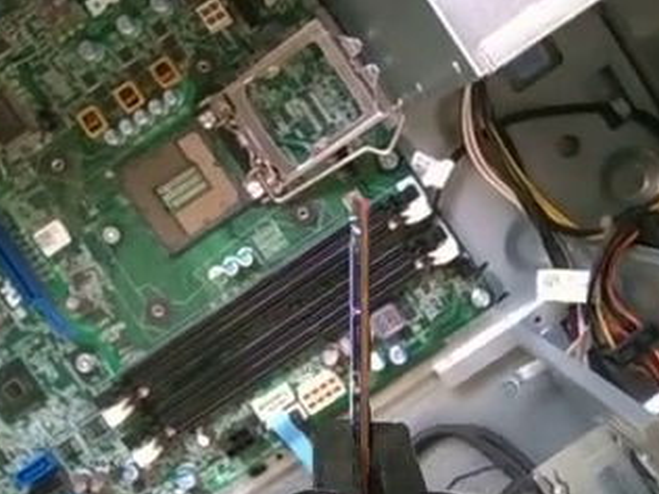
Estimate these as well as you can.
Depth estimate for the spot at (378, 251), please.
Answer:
35.0 cm or so.
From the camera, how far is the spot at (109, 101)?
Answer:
34.3 cm, roughly.
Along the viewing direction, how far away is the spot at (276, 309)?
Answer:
Somewhere near 35.0 cm.
